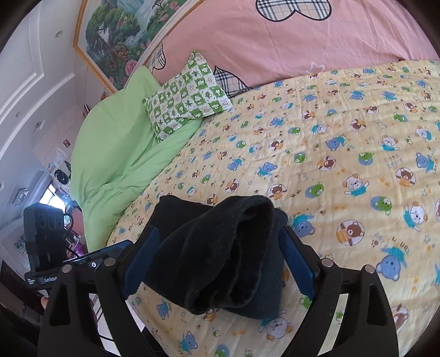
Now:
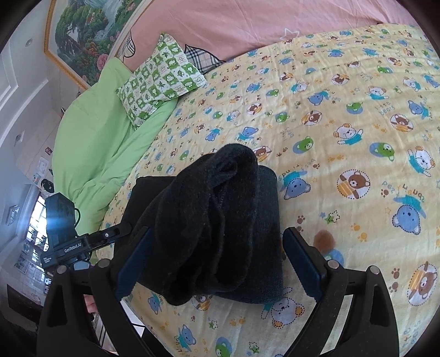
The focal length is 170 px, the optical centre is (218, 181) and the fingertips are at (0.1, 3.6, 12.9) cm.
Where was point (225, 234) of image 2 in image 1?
[241, 264]
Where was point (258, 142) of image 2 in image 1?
[275, 180]
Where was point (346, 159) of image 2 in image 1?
[349, 209]
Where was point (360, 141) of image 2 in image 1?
[364, 193]
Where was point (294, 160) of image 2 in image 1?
[305, 203]
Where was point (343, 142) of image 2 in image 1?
[350, 193]
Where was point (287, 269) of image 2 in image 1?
[284, 295]
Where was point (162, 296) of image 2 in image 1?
[175, 305]
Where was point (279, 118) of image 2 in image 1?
[298, 158]
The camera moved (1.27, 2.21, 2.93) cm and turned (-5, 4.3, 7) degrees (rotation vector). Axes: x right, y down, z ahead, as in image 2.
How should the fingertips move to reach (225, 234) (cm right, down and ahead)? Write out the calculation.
Same point in image 1: (241, 264)
Lens distortion: too large to triangulate
Depth by eye: about 11.0 cm
Right of the camera = (x - centre x) * depth / focal length = (225 - 218) * 11.0 / 170 = 0.5 cm
Down from the camera = (y - centre y) * depth / focal length = (234 - 181) * 11.0 / 170 = 3.4 cm
From the fingertips = (right, down, depth) - fingertips = (0.5, 3.4, 11.0) - (0.1, 3.6, 12.9) = (0.4, -0.2, -1.9) cm
Between the fingers? yes
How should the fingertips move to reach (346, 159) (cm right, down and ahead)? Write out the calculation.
Same point in image 1: (349, 209)
Lens distortion: too large to triangulate
Depth by eye: about 12.8 cm
Right of the camera: about 12.3 cm
Down from the camera: about -2.1 cm
From the fingertips = (right, down, depth) - fingertips = (12.3, -2.1, 12.8) - (0.1, 3.6, 12.9) = (12.2, -5.7, -0.1) cm
Between the fingers? no
